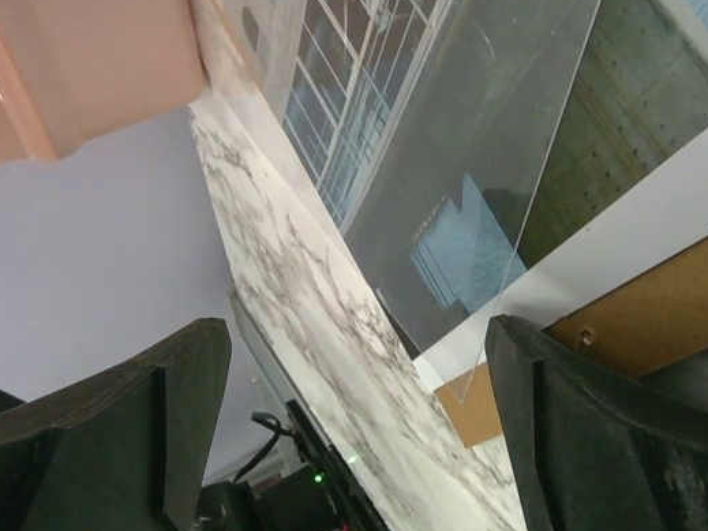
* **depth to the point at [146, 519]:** 9.8 cm
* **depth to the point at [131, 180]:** 57.2 cm
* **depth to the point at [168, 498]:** 10.7 cm
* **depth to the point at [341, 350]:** 32.8 cm
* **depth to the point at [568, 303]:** 12.4 cm
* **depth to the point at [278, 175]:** 31.2 cm
